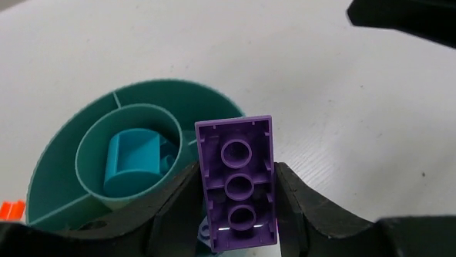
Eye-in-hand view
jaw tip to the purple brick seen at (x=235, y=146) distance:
1.5 centimetres
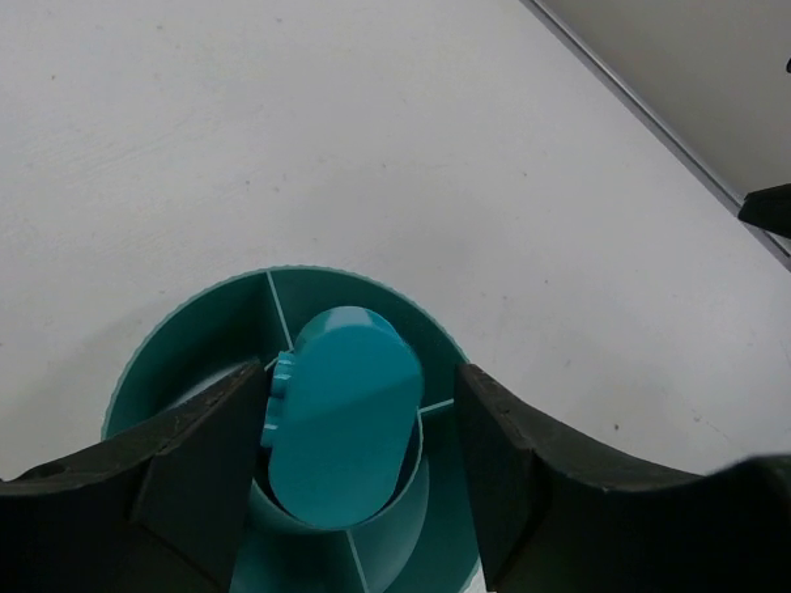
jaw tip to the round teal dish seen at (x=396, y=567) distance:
14.0 centimetres
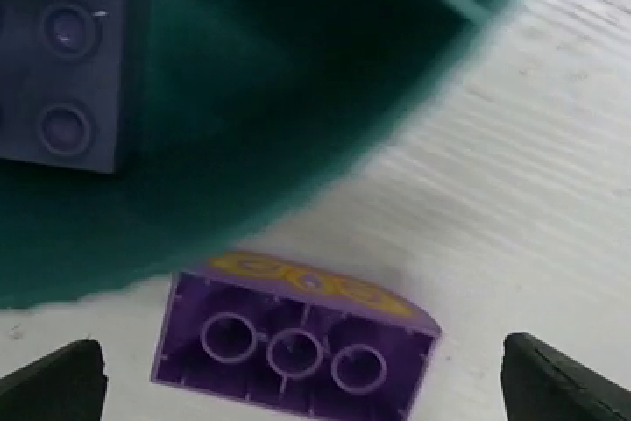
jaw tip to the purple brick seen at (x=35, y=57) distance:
7.7 centimetres
